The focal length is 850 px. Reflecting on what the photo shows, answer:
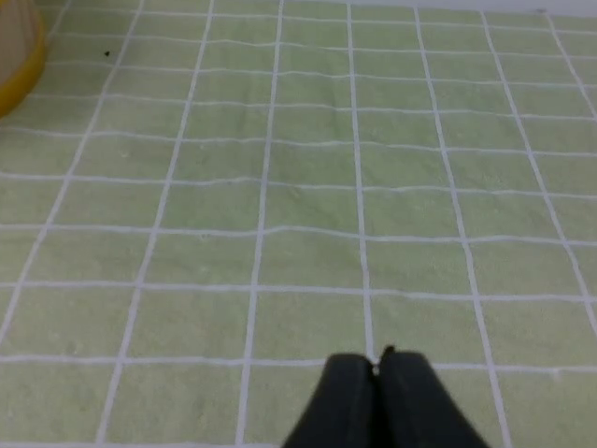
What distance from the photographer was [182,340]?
1.104 feet

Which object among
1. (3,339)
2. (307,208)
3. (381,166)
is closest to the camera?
(3,339)

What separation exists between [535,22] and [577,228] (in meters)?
0.240

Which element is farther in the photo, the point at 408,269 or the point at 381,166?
the point at 381,166

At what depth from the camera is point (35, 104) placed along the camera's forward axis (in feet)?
1.564

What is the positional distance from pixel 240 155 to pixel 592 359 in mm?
203

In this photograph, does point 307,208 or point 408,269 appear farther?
point 307,208

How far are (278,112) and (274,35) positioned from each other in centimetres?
10.0

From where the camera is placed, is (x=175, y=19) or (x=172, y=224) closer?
(x=172, y=224)

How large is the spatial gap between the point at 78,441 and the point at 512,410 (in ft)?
0.507

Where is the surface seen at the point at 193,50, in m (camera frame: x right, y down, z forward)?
(-0.066, -0.110, 0.535)

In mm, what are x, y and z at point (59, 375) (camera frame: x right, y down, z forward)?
(-88, 56, 321)

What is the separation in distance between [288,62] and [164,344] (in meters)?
0.248

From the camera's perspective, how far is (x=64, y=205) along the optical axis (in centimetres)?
40.4

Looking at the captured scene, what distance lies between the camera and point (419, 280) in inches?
14.51

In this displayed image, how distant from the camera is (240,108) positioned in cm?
48.1

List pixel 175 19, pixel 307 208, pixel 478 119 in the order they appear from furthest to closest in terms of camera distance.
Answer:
pixel 175 19 → pixel 478 119 → pixel 307 208

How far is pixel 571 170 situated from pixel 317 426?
377 mm

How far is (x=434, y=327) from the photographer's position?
345 mm

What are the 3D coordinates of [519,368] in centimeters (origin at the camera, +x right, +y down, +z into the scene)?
(8.7, 5.6, 32.9)

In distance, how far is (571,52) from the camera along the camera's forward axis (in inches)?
21.74

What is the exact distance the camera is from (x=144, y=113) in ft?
1.546

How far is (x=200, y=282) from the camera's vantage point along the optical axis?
362 millimetres
